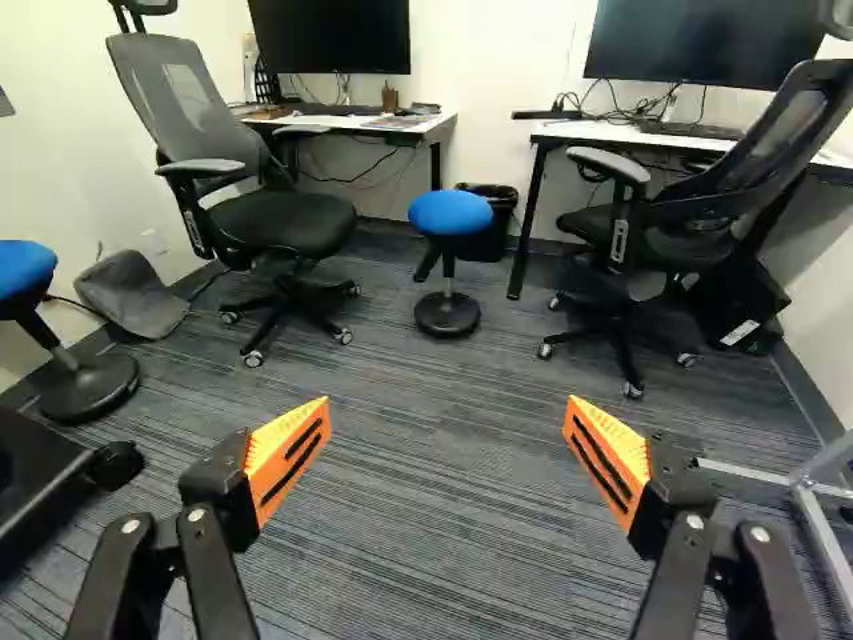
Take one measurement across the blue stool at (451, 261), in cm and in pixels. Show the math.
Physical span ≈ 59.7 cm
Edges: (451, 191), (451, 336)
Apparent span = 336 - 191 = 145 px
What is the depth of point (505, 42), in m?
1.540
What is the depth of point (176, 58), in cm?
101.5
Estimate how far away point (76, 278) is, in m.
1.257
